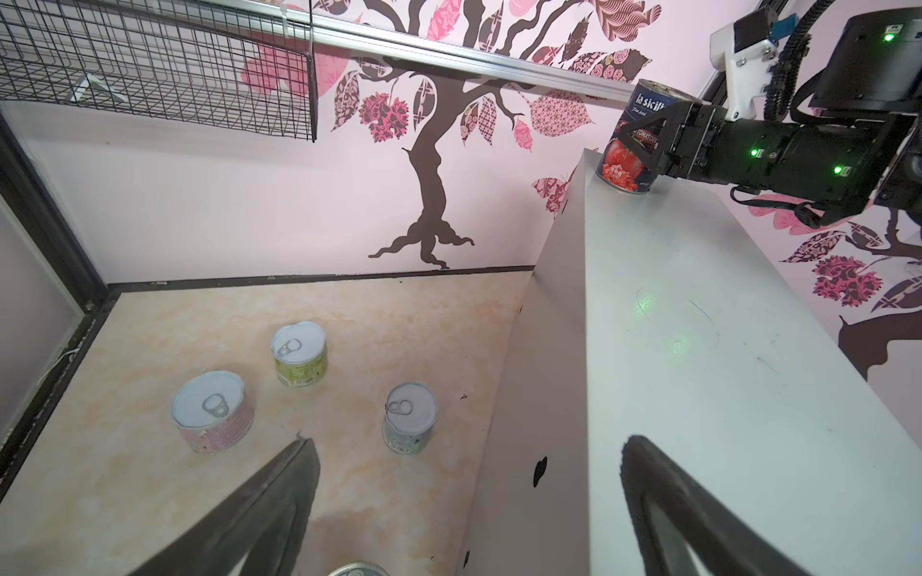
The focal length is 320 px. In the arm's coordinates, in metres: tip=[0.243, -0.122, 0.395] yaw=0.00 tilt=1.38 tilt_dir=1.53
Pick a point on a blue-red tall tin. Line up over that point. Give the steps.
Blue-red tall tin: pixel (618, 169)
Going straight down, the gripper lands: below the image
Error right in the image ≈ 0.204 m
Error up in the image ≈ 0.350 m
Image right, in the arm's axes = (cos(yaw), sin(yaw)) = (cos(0.00), sin(0.00)) = (1.000, 0.000)
Image up, in the arm's axes = (-sin(yaw), cos(yaw)) = (0.000, 1.000)
Move = error right × image right + error up × image up = 0.204 × (1.000, 0.000) + 0.350 × (0.000, 1.000) = (0.204, 0.350) m
New position = tip + move = (0.243, -0.122) + (0.204, 0.350) = (0.447, 0.228) m
Length of the move = √(0.204² + 0.350²) = 0.405 m
Lined up before moving (within 0.02 m)? 0.405 ≥ 0.02, so no
